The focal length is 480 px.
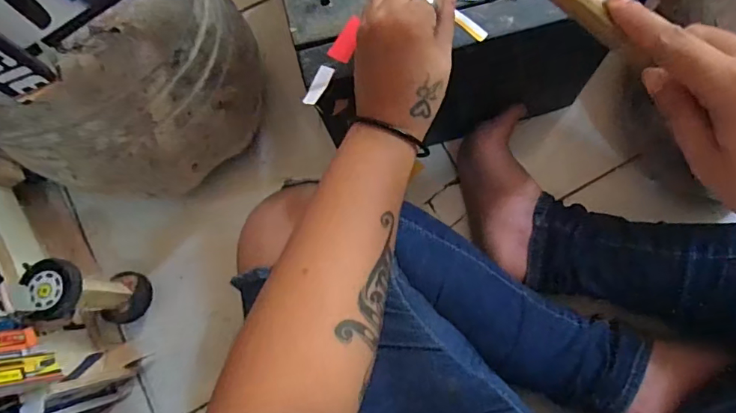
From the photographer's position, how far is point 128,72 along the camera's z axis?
0.352 m

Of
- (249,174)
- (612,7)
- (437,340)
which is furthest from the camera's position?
(249,174)

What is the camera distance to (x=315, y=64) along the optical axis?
1.189ft

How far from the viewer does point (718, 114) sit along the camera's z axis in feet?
0.611

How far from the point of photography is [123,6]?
0.321 meters

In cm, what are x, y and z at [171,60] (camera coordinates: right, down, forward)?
(-14.6, -11.2, 37.9)

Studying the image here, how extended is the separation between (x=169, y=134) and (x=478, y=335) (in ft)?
1.044

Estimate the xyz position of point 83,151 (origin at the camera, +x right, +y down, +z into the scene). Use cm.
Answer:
(-22.5, -4.5, 41.5)

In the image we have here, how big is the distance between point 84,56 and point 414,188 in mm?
330

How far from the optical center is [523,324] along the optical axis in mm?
432

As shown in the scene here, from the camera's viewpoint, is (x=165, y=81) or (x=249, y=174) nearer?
(x=165, y=81)

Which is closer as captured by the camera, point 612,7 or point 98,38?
point 612,7

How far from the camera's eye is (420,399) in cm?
35.9

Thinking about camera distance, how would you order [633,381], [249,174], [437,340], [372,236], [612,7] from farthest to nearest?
1. [249,174]
2. [633,381]
3. [437,340]
4. [372,236]
5. [612,7]

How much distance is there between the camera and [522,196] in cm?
47.3

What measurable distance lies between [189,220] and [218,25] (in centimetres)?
22.6

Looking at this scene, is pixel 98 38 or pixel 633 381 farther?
pixel 633 381

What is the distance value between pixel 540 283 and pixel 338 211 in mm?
262

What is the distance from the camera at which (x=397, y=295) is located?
37.8cm

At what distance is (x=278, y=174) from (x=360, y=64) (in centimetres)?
27.4

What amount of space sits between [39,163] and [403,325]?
0.320 metres

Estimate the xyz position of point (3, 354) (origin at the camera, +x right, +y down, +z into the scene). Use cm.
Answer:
(-25.0, 10.1, 37.5)

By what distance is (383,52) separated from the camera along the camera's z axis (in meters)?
0.305
